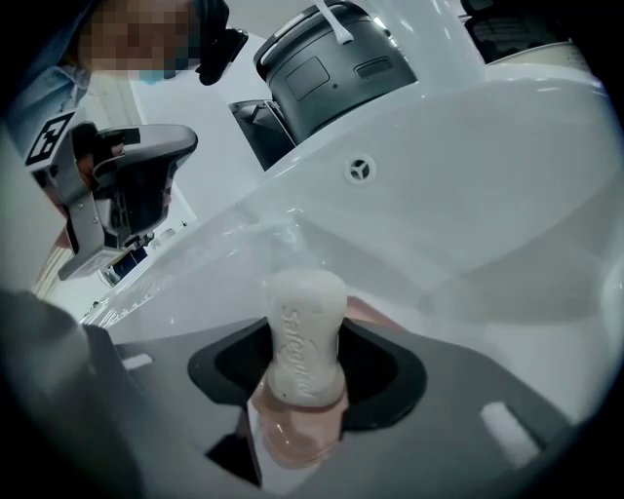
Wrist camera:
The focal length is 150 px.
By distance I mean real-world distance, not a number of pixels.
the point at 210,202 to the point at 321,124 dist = 45 centimetres.
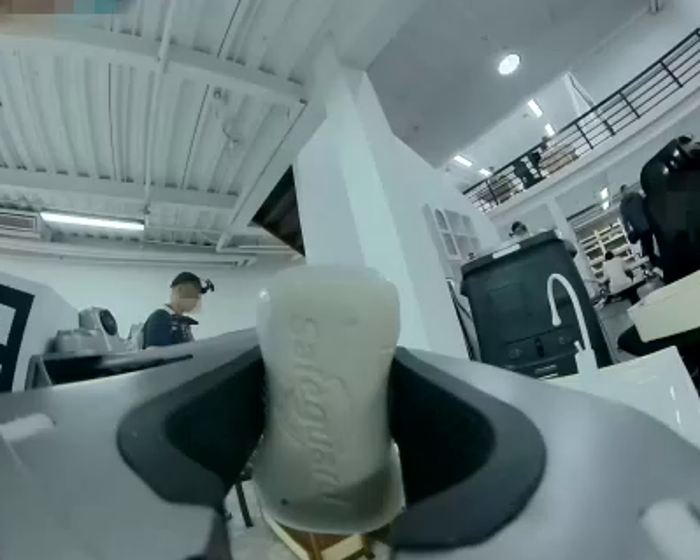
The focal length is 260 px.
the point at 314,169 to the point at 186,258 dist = 274 centimetres.
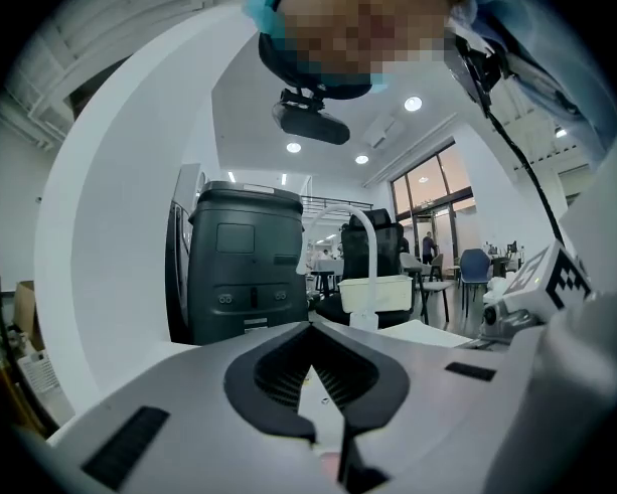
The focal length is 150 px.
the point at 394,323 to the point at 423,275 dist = 126 centimetres.
